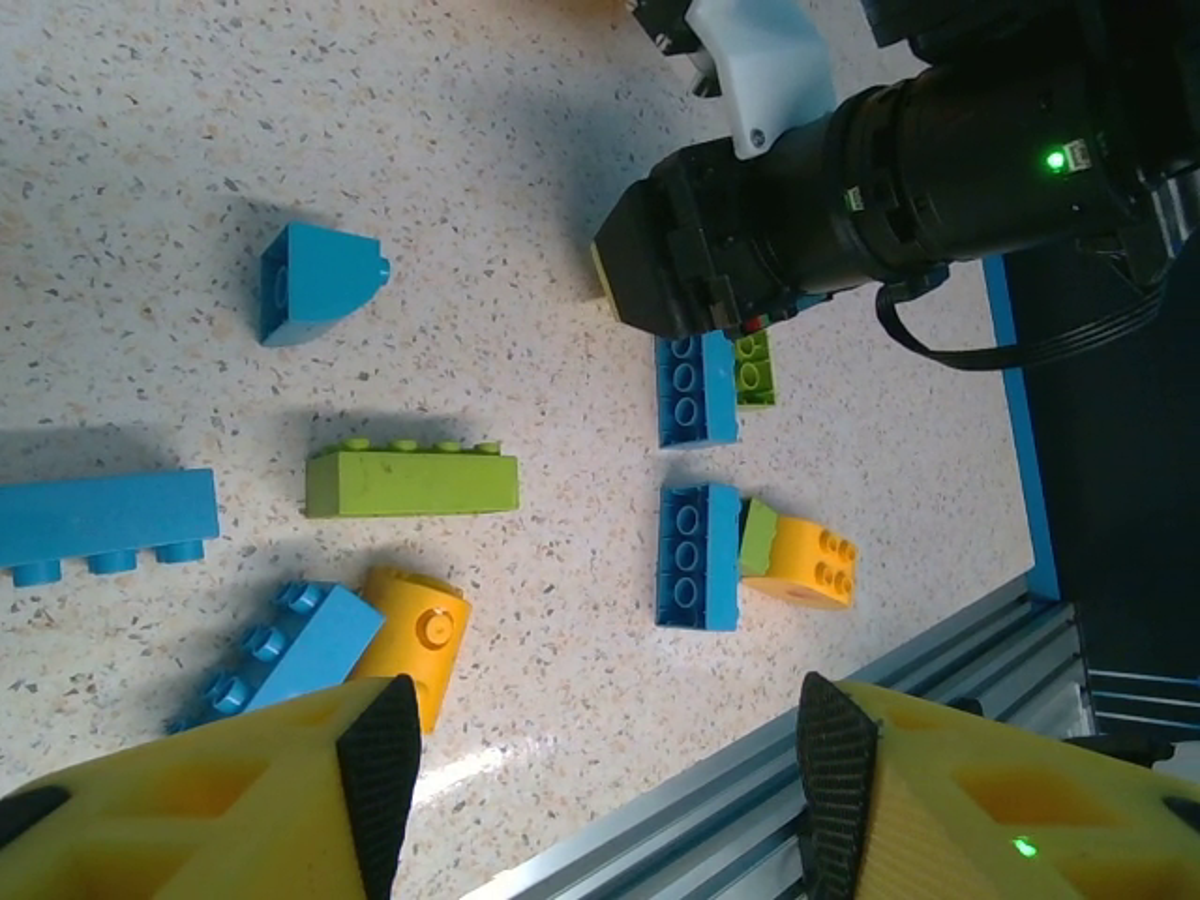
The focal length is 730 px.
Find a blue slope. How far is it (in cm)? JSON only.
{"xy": [310, 282], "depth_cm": 21.9}
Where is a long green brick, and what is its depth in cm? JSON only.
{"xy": [415, 480], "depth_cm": 23.2}
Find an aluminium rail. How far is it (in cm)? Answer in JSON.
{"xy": [752, 805], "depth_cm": 36.1}
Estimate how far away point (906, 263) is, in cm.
22.2
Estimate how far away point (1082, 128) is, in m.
0.17
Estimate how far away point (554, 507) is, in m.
0.30
